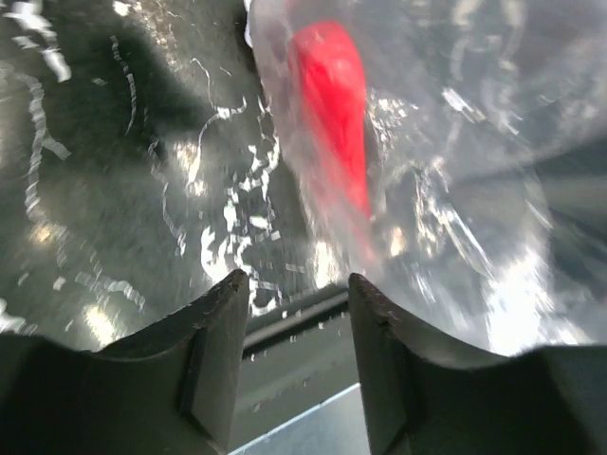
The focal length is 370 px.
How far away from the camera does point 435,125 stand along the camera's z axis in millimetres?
255

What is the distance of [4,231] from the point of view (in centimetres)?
16.2

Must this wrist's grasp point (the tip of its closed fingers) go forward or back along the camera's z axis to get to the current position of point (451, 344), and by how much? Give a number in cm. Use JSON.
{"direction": "back", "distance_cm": 7.1}

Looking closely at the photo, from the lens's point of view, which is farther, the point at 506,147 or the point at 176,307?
the point at 506,147

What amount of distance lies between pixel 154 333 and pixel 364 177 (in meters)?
0.17

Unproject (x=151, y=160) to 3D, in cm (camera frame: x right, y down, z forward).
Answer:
(-7.4, -3.4, 17.7)

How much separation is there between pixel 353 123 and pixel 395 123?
52mm

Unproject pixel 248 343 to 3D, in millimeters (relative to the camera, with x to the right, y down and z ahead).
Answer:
(-43, 87, 285)

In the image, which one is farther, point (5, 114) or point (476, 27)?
point (476, 27)

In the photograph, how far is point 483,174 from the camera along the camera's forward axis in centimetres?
31.2

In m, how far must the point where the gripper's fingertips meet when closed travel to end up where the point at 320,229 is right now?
0.11

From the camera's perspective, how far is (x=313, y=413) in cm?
38.6

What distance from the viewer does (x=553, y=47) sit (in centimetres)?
27.4

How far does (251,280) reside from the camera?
9.85 inches

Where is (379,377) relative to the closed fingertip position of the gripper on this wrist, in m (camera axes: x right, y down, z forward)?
(0.020, 0.017, -0.059)

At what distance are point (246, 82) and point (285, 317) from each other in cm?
17.8

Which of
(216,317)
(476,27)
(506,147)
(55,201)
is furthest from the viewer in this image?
(506,147)

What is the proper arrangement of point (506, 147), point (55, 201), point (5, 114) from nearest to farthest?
1. point (5, 114)
2. point (55, 201)
3. point (506, 147)

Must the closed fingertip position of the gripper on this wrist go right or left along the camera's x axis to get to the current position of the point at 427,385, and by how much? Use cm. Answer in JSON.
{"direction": "right", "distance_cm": 2.1}

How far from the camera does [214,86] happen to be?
0.17 meters

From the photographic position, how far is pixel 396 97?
0.741ft

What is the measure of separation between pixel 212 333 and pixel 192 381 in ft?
0.06

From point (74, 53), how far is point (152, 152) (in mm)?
49

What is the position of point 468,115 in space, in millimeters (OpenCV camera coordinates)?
(118, -84, 266)

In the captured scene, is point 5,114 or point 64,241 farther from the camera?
point 64,241

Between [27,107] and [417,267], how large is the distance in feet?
0.95

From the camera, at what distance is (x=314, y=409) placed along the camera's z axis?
38.1cm
